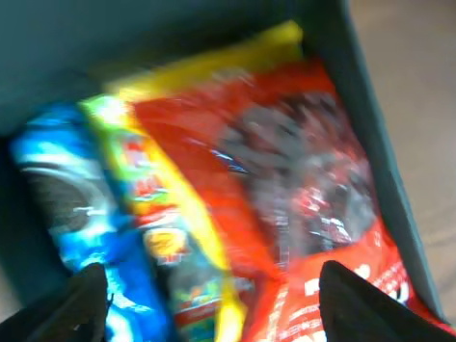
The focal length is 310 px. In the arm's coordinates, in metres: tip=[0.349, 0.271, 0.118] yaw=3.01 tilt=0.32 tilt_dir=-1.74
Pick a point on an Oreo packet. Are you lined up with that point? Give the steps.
Oreo packet: pixel (52, 148)
Going straight down, the gripper lands at: (208, 201)
Offset right in the image ≈ -0.084 m
Offset up in the image ≈ 0.039 m
Image right, in the arm's axes = (cos(yaw), sin(yaw)) = (cos(3.01), sin(3.01)) = (-0.991, 0.131)
Image up, in the arm's axes = (-sin(yaw), cos(yaw)) = (-0.131, -0.991)
Move = offset right × image right + offset up × image up = -0.084 × (-0.991, 0.131) + 0.039 × (-0.131, -0.991) = (0.078, -0.050) m
New position = tip + move = (0.349, 0.271) + (0.078, -0.050) = (0.427, 0.221) m
Length of the move = √(0.078² + (-0.050)²) = 0.093 m
Lined up (within 0.02 m)? 0.093 ≥ 0.02, so no
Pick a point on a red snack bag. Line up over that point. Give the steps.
Red snack bag: pixel (262, 124)
Going straight down, the gripper lands at: (208, 201)
Offset right in the image ≈ 0.024 m
Offset up in the image ≈ 0.051 m
Image right, in the arm's axes = (cos(yaw), sin(yaw)) = (cos(3.01), sin(3.01)) = (-0.991, 0.131)
Image up, in the arm's axes = (-sin(yaw), cos(yaw)) = (-0.131, -0.991)
Move = offset right × image right + offset up × image up = 0.024 × (-0.991, 0.131) + 0.051 × (-0.131, -0.991) = (-0.030, -0.047) m
New position = tip + move = (0.349, 0.271) + (-0.030, -0.047) = (0.319, 0.224) m
Length of the move = √((-0.030)² + (-0.047)²) = 0.056 m
Lined up already (within 0.02 m)? 0.056 ≥ 0.02, so no
